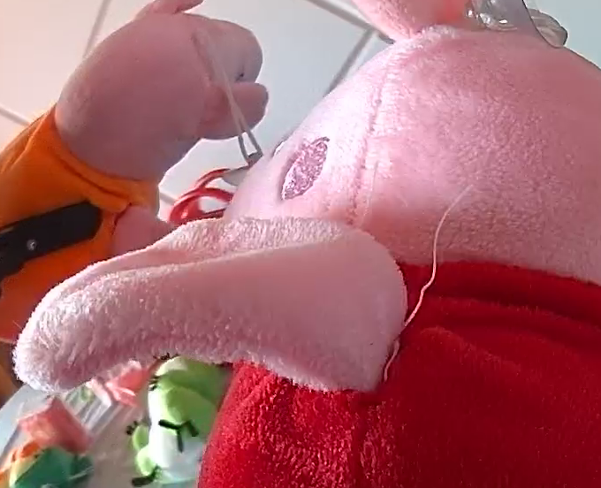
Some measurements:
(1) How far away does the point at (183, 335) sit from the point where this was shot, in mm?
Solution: 71 mm or so.
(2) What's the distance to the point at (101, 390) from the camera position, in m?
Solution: Its depth is about 0.963 m.
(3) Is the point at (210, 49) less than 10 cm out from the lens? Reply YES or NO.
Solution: NO
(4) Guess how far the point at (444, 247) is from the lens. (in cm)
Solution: The depth is 9.2 cm.
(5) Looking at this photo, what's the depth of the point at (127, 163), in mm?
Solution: Maybe 234 mm.
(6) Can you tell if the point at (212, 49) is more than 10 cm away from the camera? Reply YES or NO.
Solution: YES
